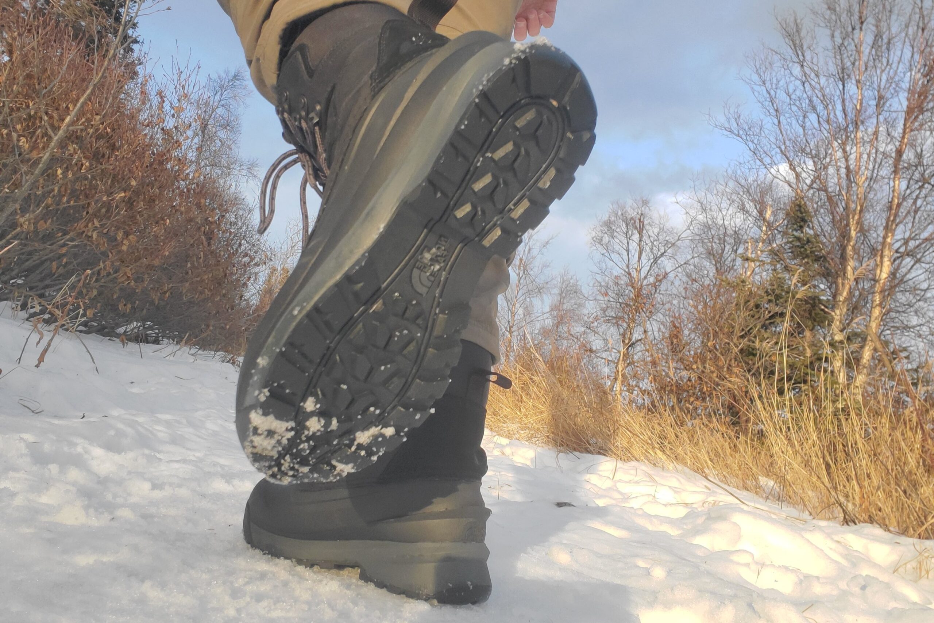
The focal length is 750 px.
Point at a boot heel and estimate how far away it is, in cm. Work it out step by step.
Position in the image: (432, 579)
Edge pixels: (359, 573), (491, 584)
Span in pixels = √((491 - 359)² + (584 - 573)²) = 132 px
Actual span ≈ 9.0 cm
Depth = focal length · actual span / span in pixels = 750 · 9.0 / 132 = 51.1 cm
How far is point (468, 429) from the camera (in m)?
0.58
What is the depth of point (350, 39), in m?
0.53
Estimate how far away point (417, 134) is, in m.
0.48
